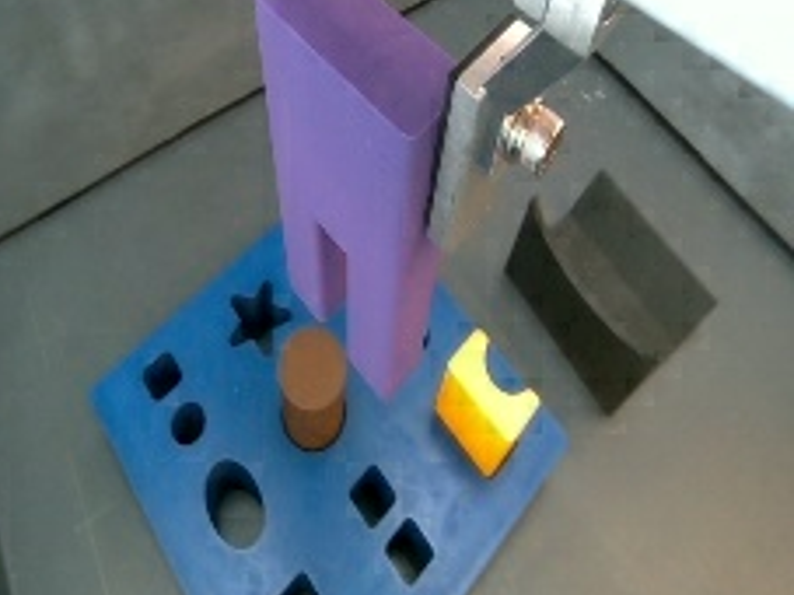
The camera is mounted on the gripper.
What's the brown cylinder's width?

I'd say 0.03 m.

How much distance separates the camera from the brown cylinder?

Around 0.32 m.

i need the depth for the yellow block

Roughly 0.32 m.

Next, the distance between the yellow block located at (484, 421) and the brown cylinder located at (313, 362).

About 0.10 m apart.

